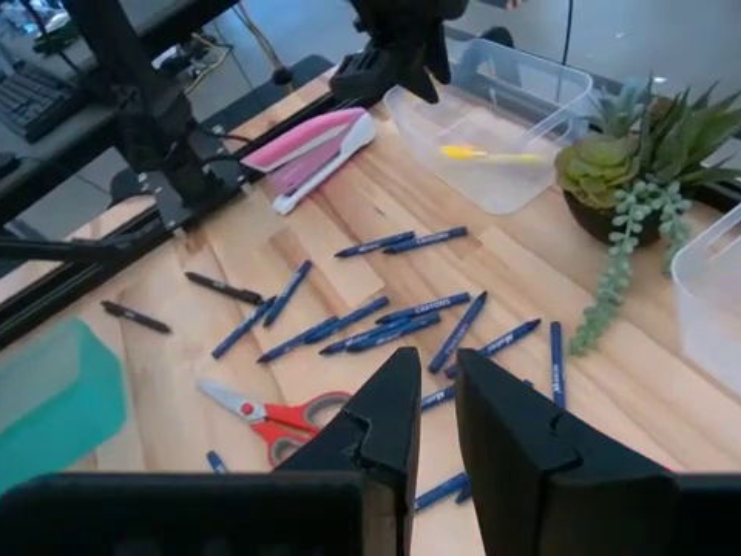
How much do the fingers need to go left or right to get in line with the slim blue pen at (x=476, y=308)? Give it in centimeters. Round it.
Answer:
Right: 6 centimeters
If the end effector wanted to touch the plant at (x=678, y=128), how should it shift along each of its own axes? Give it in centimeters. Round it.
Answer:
Right: 19 centimeters, up: 3 centimeters, forward: 26 centimeters
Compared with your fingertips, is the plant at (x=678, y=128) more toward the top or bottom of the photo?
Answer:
Top
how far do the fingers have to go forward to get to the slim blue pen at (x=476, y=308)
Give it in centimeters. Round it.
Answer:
30 centimeters
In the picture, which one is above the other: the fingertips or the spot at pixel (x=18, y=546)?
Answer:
The fingertips
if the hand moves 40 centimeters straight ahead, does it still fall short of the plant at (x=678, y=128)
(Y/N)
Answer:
N
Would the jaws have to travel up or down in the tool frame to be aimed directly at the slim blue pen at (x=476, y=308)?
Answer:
Down
